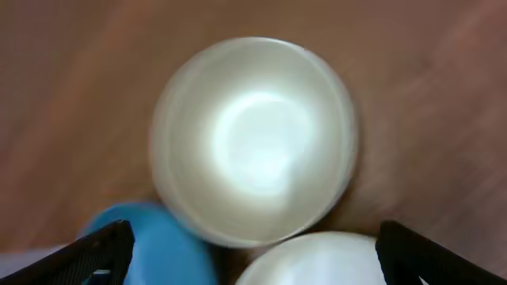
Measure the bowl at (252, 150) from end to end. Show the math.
Physical span ≈ 22.4 cm
Opposite edges: (253, 37), (253, 246)
Apparent span = 246 - 37 = 209 px
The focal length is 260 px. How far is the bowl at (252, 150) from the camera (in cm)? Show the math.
Depth = focal length × physical span / apparent span = 260 × 22.4 / 209 = 27.9 cm
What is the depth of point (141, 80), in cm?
33.9
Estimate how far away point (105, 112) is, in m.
0.356
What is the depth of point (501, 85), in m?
0.203
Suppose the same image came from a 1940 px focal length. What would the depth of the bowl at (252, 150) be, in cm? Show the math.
Depth = focal length × physical span / apparent span = 1940 × 22.4 / 209 = 207.9 cm
